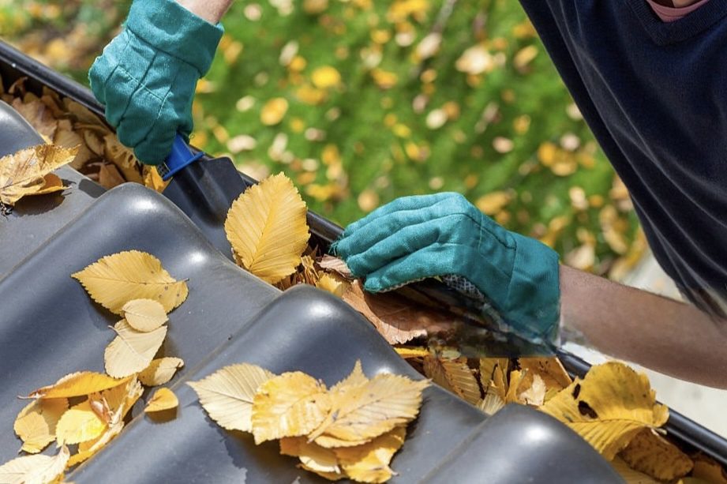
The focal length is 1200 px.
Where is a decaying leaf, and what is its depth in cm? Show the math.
Pixel: (608, 407)
Edge pixels: (541, 407), (665, 407)
Span in the image = 665 - 541 = 124 px
Actual span ~ 10.2 cm
Depth = focal length * actual span / span in the image = 1200 * 10.2 / 124 = 98.7 cm
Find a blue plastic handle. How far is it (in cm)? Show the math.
Pixel: (178, 158)
Edge pixels: (162, 178), (189, 146)
Span in the image = sqrt((189 - 162)**2 + (178 - 146)**2) = 42 px
Actual span ~ 4.1 cm
Depth = focal length * actual span / span in the image = 1200 * 4.1 / 42 = 117.1 cm
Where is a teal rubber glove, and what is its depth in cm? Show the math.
Pixel: (457, 253)
Edge pixels: (348, 226), (560, 290)
Span in the image = sqrt((560 - 348)**2 + (290 - 226)**2) = 221 px
Actual span ~ 20.5 cm
Depth = focal length * actual span / span in the image = 1200 * 20.5 / 221 = 111.3 cm
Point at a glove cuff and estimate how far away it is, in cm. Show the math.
Pixel: (534, 289)
Edge pixels: (529, 237), (538, 337)
Span in the image = sqrt((538 - 529)**2 + (337 - 237)**2) = 100 px
Actual span ~ 9.7 cm
Depth = focal length * actual span / span in the image = 1200 * 9.7 / 100 = 116.4 cm
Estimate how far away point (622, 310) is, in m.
1.224
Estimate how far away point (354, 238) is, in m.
1.098
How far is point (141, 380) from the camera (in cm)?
95.8
